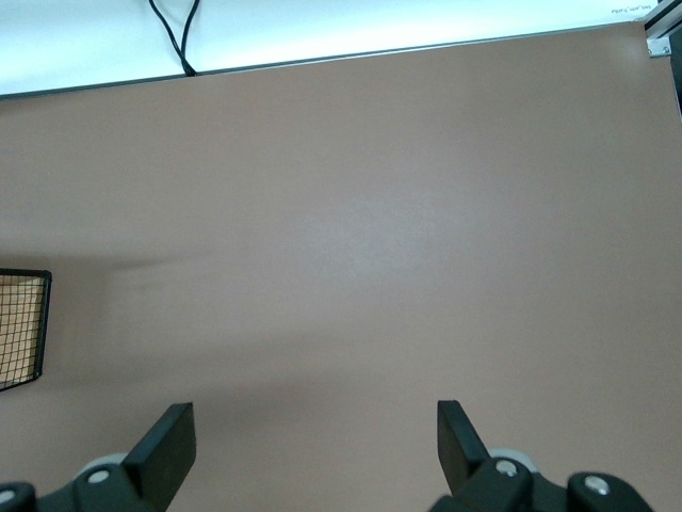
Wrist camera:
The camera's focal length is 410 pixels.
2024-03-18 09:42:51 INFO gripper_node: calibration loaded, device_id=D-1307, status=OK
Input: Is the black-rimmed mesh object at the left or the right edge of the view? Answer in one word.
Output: Left
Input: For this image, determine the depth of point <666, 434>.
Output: 24.8 in.
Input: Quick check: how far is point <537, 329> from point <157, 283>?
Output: 23.1 in.
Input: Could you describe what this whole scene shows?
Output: Two dark gripper fingers reach in from the bottom of the view over a mostly empty, plain beige-brown surface. Part of a black-rimmed mesh object shows at the left edge. Along the top there is a bright, pale strip with dark cables in front of it, and a metallic piece sits in the top right corner.
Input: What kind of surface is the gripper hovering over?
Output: It is a plain, smooth beige-brown surface.
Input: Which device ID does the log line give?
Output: The log line gives the device ID D-1307.
